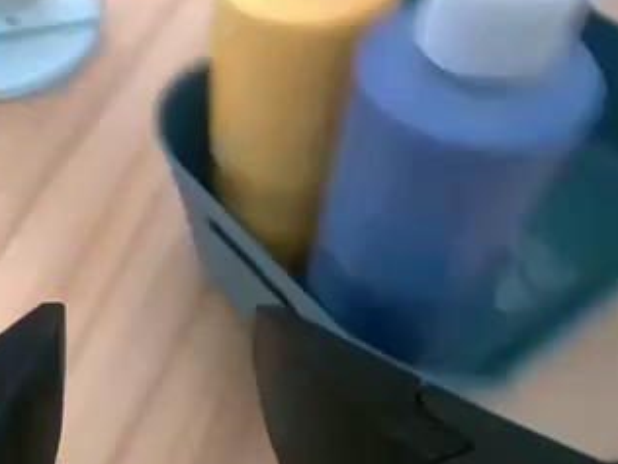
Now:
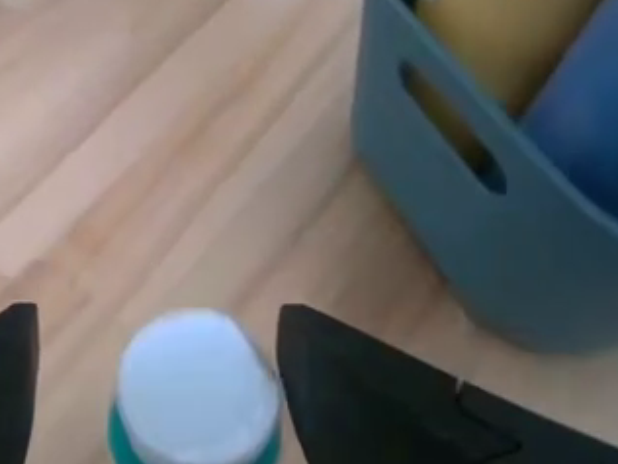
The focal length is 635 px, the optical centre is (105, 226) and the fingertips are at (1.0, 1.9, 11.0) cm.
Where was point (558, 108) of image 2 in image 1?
[329, 253]
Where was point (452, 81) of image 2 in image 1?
[243, 239]
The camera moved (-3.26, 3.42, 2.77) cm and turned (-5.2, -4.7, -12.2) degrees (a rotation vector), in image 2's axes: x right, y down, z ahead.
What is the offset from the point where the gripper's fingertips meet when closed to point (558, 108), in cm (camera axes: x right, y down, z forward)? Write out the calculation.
In image 1: (329, 253)
Lens distortion: small
With the camera's turn undone = (329, 253) rotated by (5.2, 4.7, 12.2) degrees = (383, 249)
Parallax in x = 383 - 558 = -175 px
Pixels from centre = 383 - 105 = 278 px
Depth = (focal length * move right - pixels from centre * move ahead) / parallax = (635 * (-3.26) - 278 * 2.77) / (-175) = (-2070.1 - 770.06) / (-175) = -2840.16 / (-175) = 16.2 cm
Right of the camera: about 11.7 cm
Down from the camera: about -3.1 cm
From the fingertips = (right, down, depth) - fingertips = (11.7, -3.1, 16.2) - (1.0, 1.9, 11.0) = (10.7, -5.0, 5.2) cm
Between the fingers? no
